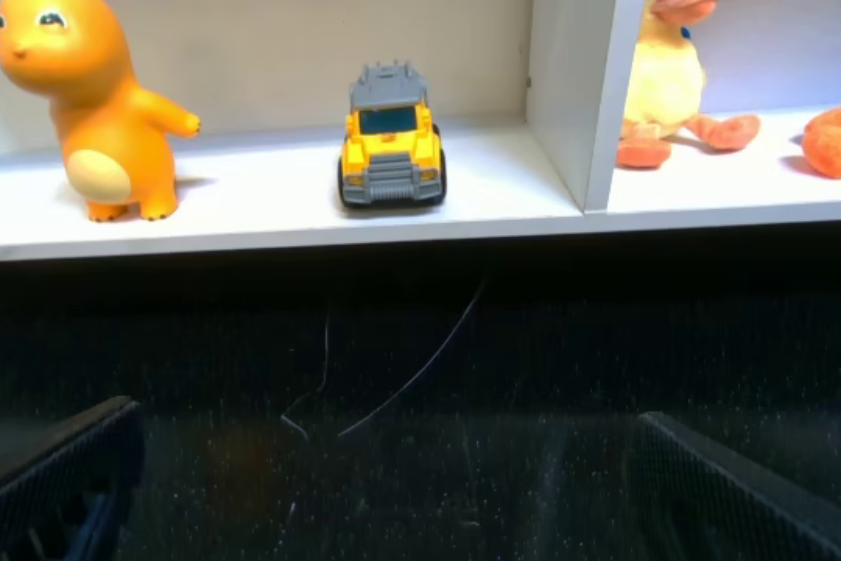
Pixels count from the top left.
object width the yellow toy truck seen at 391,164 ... 2.1 in
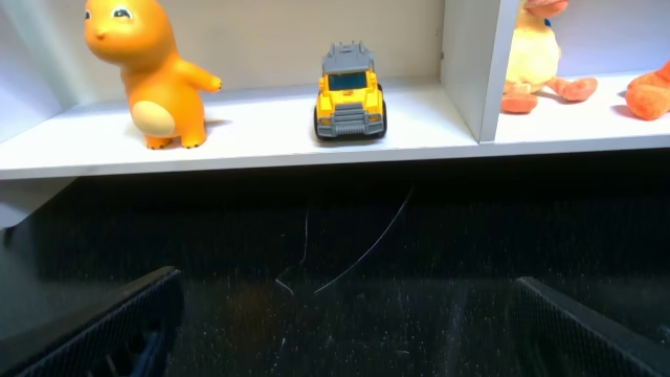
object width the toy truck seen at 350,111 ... 2.1 in
